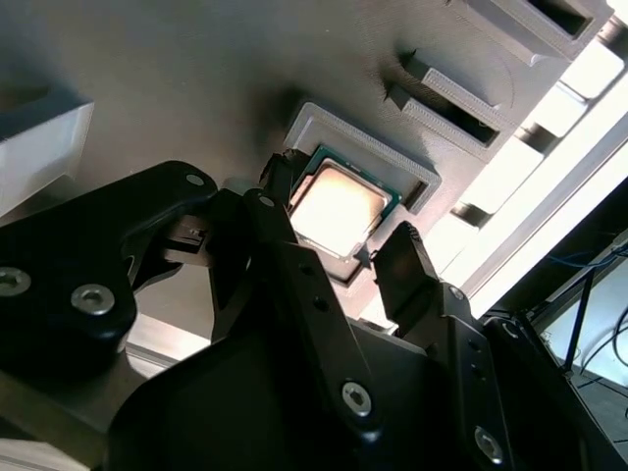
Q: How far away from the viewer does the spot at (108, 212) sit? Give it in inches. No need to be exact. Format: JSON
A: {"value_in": 3}
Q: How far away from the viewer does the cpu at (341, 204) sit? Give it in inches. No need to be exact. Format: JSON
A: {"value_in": 6}
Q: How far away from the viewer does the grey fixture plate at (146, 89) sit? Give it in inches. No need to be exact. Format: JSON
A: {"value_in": 5}
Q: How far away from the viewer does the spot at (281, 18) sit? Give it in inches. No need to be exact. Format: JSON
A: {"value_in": 5}
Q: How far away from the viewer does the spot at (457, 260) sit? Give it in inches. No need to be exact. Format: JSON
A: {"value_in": 7}
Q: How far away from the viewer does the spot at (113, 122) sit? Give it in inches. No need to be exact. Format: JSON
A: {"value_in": 6}
